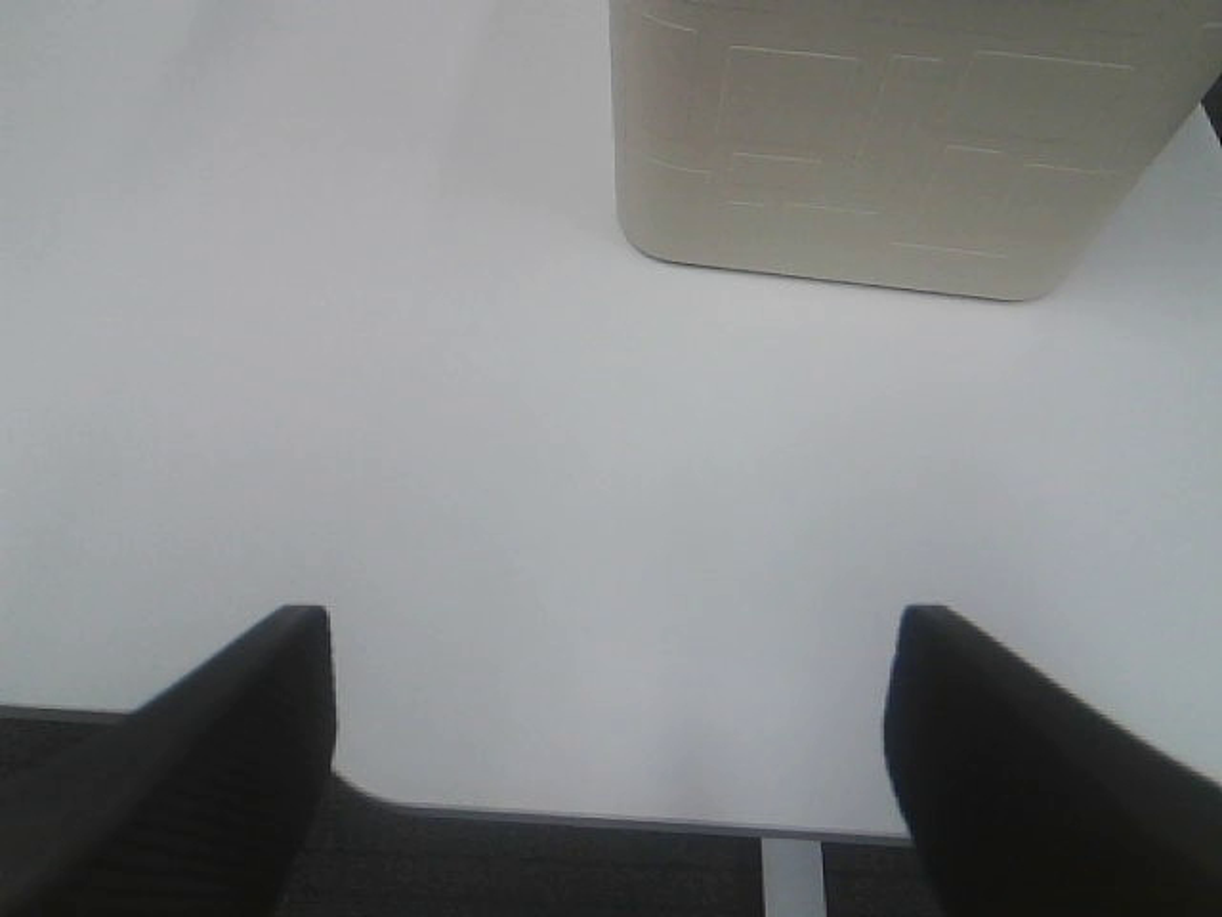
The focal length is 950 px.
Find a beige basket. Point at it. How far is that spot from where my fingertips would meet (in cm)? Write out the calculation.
Where the fingertips would meet: at (612, 674), depth ~ 12.0 cm
Beige basket: at (898, 153), depth ~ 31.0 cm
Forward = object depth - fingertip depth = 31.0 - 12.0 = 19.0 cm
Right of the fingertips ~ 9.2 cm
Down from the fingertips ~ -11.9 cm
Total distance = sqrt(forward**2 + right**2 + down**2) = sqrt(19.0**2 + 9.2**2 + (-11.9)**2) = 24.2 cm
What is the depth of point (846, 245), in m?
0.351
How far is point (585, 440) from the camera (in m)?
0.329
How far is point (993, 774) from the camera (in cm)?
9.4
